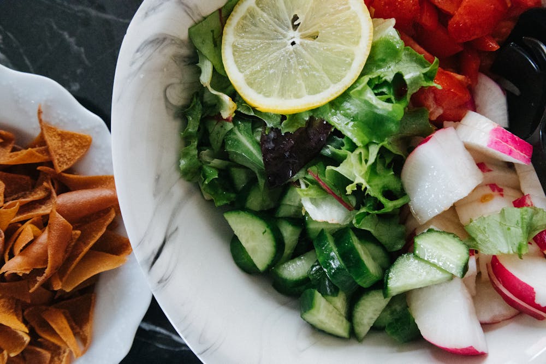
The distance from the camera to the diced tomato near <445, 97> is 290mm.
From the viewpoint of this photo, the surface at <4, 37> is 357mm away.
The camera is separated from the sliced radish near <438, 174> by 279mm.
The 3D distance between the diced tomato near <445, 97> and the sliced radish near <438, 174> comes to 33mm.
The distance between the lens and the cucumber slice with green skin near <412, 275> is 277mm.
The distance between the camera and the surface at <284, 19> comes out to 282mm.
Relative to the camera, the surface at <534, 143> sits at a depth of 290mm.
